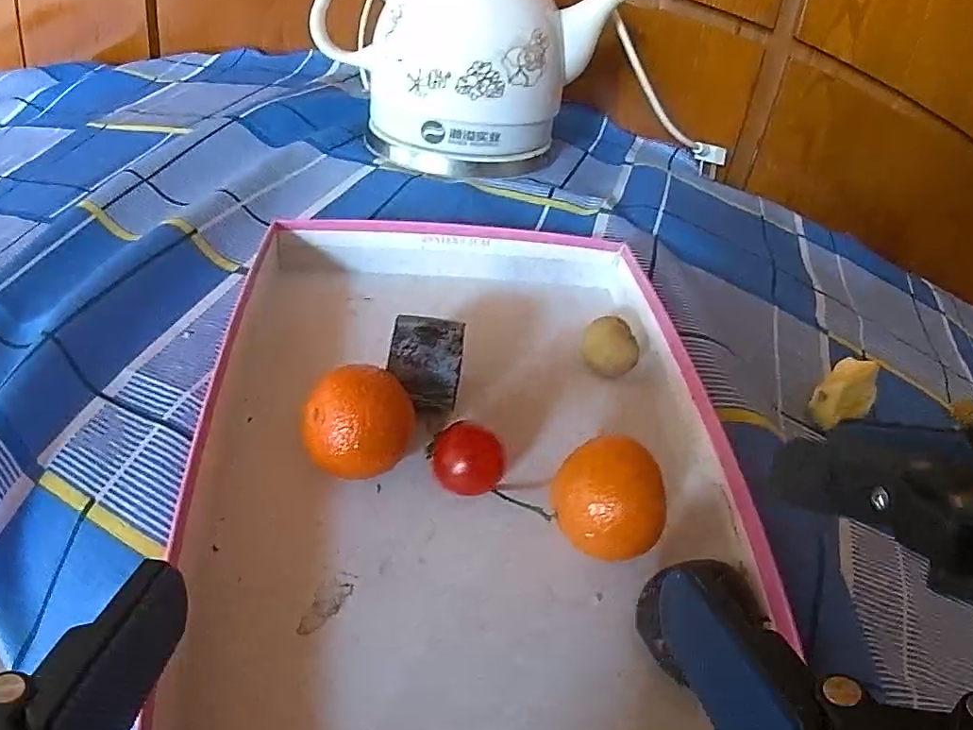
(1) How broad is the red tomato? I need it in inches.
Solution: 1.0 inches
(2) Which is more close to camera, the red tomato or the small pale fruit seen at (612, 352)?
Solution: the red tomato
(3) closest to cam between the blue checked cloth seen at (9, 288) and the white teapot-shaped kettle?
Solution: the blue checked cloth
